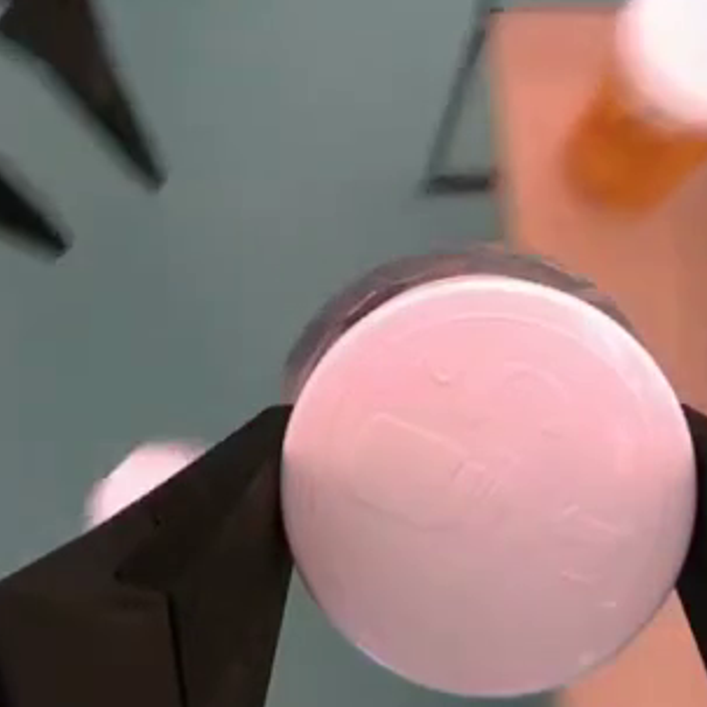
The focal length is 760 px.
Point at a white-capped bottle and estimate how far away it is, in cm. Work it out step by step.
Pixel: (486, 479)
Edges: (283, 472), (696, 472)
Size in pixels = 696 - 283 = 413 px
True size ≈ 4.8 cm
Depth = focal length × true size / size in pixels = 760 × 4.8 / 413 = 8.8 cm
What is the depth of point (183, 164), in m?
0.395
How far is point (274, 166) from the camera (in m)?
0.401
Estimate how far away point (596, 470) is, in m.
0.086
